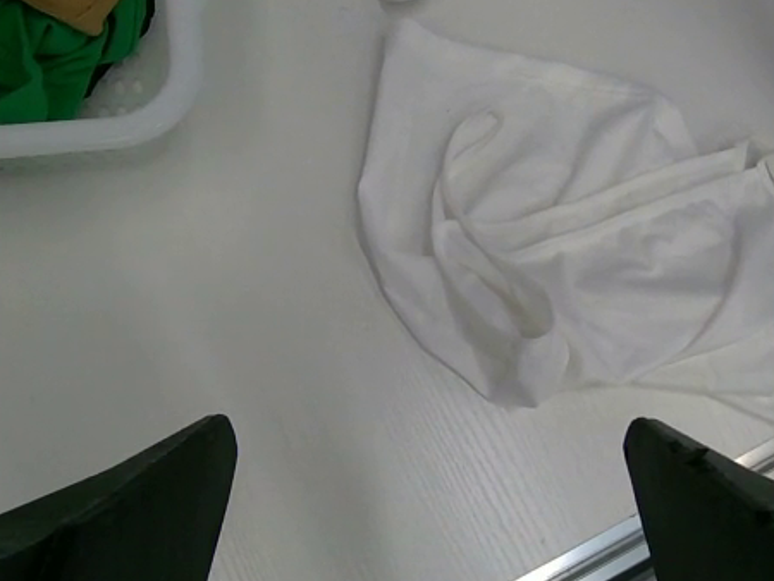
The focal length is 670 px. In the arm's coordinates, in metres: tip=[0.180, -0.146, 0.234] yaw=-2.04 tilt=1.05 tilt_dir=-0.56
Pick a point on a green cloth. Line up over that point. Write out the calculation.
Green cloth: pixel (7, 64)
Spot straight below the gripper: (376, 451)
Offset right in the picture ~ -0.176 m
Offset up in the picture ~ 0.170 m
Picture right, in the arm's axes = (cos(yaw), sin(yaw)) = (cos(-2.04), sin(-2.04)) = (-0.452, -0.892)
Picture up, in the arm's axes = (-sin(yaw), cos(yaw)) = (0.892, -0.452)
Move = offset right * picture right + offset up * picture up = -0.176 * (-0.452, -0.892) + 0.170 * (0.892, -0.452) = (0.231, 0.080) m
Target = tip + move = (0.180, -0.146) + (0.231, 0.080) = (0.411, -0.066) m
Distance to move = sqrt(0.231**2 + 0.080**2) = 0.244 m
Lined up already (within 0.02 m)? 0.244 >= 0.02, so no
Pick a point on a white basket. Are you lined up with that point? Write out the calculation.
White basket: pixel (160, 85)
Spot straight below the gripper: (376, 451)
Offset right in the picture ~ -0.103 m
Offset up in the picture ~ 0.152 m
Picture right, in the arm's axes = (cos(yaw), sin(yaw)) = (cos(-2.04), sin(-2.04)) = (-0.452, -0.892)
Picture up, in the arm's axes = (-sin(yaw), cos(yaw)) = (0.892, -0.452)
Move = offset right * picture right + offset up * picture up = -0.103 * (-0.452, -0.892) + 0.152 * (0.892, -0.452) = (0.182, 0.023) m
Target = tip + move = (0.180, -0.146) + (0.182, 0.023) = (0.362, -0.123) m
Distance to move = sqrt(0.182**2 + 0.023**2) = 0.183 m
Lined up (within 0.02 m)? 0.183 >= 0.02, so no
